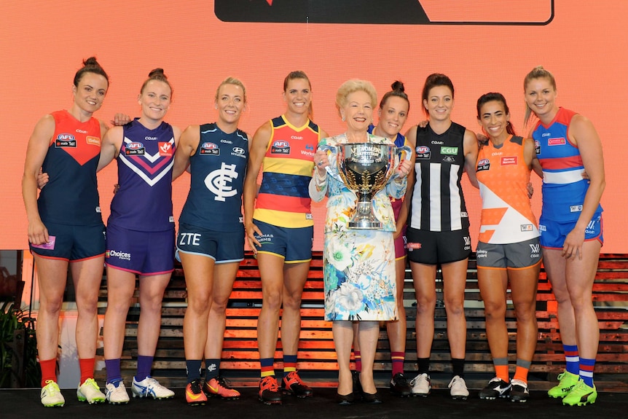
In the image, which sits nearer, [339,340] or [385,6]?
[339,340]

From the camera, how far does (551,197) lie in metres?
3.29

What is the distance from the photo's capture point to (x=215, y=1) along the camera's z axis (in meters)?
4.74

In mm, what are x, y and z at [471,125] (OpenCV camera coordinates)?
(1168, -621, 4684)

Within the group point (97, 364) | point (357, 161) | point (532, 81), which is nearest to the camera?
point (357, 161)

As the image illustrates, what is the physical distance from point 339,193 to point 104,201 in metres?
2.27

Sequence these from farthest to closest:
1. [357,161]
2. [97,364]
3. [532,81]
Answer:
[97,364] → [532,81] → [357,161]

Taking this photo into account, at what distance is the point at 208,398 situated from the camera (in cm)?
319

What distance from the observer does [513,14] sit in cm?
474

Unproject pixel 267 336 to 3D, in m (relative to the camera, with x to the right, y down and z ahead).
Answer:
(-0.24, 0.64, 3.20)

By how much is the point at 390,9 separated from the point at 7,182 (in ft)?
10.0

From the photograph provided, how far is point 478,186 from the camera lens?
3.52 meters

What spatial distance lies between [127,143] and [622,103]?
3545mm

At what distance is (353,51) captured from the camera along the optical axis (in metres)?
4.75

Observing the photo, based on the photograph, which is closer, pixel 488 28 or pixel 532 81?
pixel 532 81

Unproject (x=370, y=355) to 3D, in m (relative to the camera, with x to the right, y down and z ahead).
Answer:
(0.26, 0.68, 2.94)

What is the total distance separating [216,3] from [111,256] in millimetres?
2437

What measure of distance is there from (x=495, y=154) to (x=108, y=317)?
2.16m

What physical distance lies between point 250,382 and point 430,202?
1.69 metres

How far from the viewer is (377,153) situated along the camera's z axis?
278 centimetres

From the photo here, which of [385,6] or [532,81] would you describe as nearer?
[532,81]

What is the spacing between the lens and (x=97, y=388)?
10.2ft

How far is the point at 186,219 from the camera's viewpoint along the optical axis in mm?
3150
